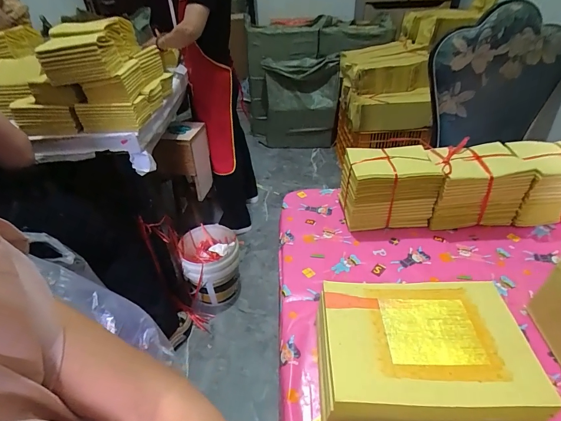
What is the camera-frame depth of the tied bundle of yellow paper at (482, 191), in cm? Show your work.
Edges: (439, 166), (534, 166)
Physical size parallel to the image plane ≈ 19.5 cm
Apparent size = 534 - 439 = 95 px
Focal length ≈ 340 px
Depth = focal length * physical size / apparent size = 340 * 19.5 / 95 = 69.8 cm
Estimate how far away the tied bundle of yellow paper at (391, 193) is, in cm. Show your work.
Edges: (340, 180), (444, 180)
Physical size parallel to the image plane ≈ 21.5 cm
Apparent size = 444 - 340 = 104 px
Depth = focal length * physical size / apparent size = 340 * 21.5 / 104 = 70.3 cm
